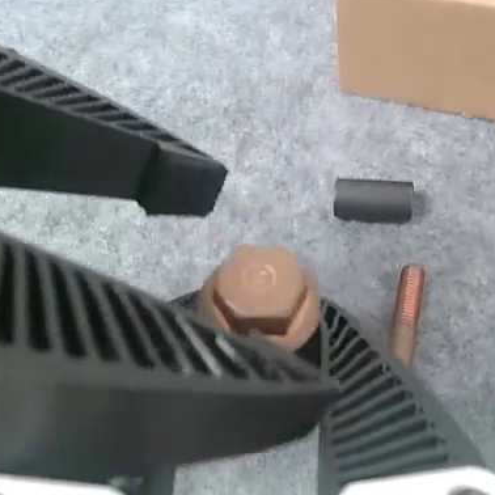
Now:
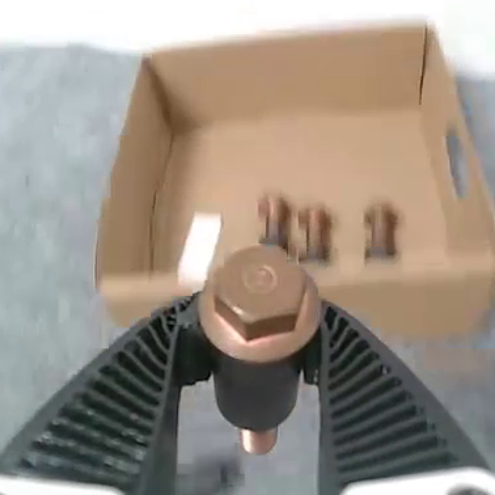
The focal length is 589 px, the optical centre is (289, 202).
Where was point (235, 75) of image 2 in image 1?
out of view
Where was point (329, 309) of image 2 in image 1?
on the gripper
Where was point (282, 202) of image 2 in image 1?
out of view
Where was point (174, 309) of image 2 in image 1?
on the gripper
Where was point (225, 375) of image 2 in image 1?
on the gripper
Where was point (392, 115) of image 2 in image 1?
out of view
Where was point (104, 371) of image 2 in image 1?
on the gripper
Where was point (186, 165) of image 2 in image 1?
out of view
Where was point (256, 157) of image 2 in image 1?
out of view
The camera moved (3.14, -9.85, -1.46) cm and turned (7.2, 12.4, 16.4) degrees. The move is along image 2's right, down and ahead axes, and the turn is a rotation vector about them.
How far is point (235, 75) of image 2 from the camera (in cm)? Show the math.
Match in image 1: out of view, so can't triangulate
Estimated depth ≈ 41.1 cm
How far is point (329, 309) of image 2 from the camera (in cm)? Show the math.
Match in image 1: it moves with the camera, so can't triangulate
Estimated depth ≈ 12.1 cm
